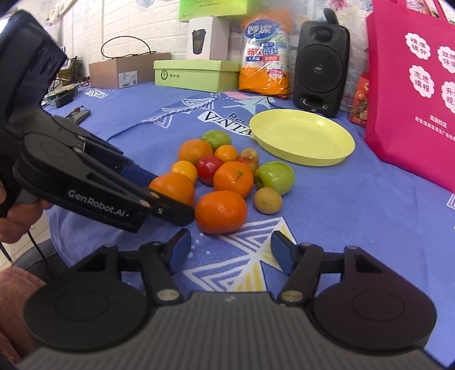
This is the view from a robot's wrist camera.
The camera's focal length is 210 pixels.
Is the cardboard box at (207, 32) located up or down from the small brown round fruit at (267, 199), as seen in the picture?
a: up
b: down
Answer: a: up
On the screen, which way vertically is the small brown round fruit at (267, 199) from the black speaker? Up or down?
a: up
b: down
Answer: b: down
Depth from the camera, the small brown round fruit at (267, 199) as reference: is the black speaker farther or closer?
a: closer
b: farther
Answer: b: farther
Should the yellow plate at (297, 136) go down or up in the frame in order to reach the black speaker?
a: up
b: down
Answer: a: up
I need the cardboard box at (207, 32) at the yellow plate at (297, 136). Do I move it left or right in the picture?
a: left
b: right
Answer: b: right
